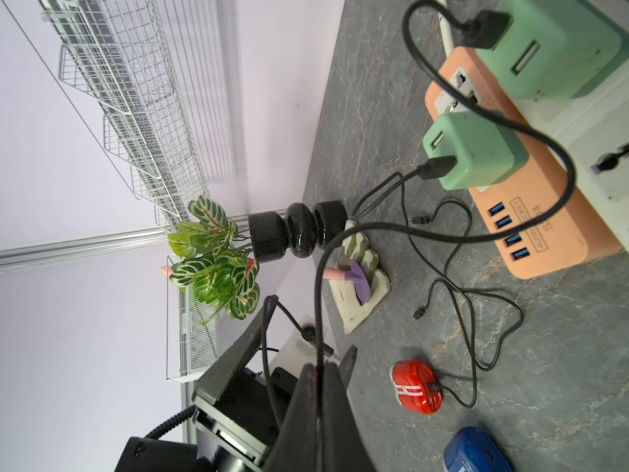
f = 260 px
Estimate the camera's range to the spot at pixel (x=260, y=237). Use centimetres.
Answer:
47.5 centimetres
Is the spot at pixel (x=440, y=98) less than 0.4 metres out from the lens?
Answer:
Yes
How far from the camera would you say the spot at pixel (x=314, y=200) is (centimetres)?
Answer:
70.2 centimetres
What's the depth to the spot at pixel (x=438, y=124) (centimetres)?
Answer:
16.1 centimetres
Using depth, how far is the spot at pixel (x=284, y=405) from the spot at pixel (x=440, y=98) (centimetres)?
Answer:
25.5 centimetres
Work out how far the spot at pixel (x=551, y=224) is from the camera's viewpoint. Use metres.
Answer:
0.152 metres
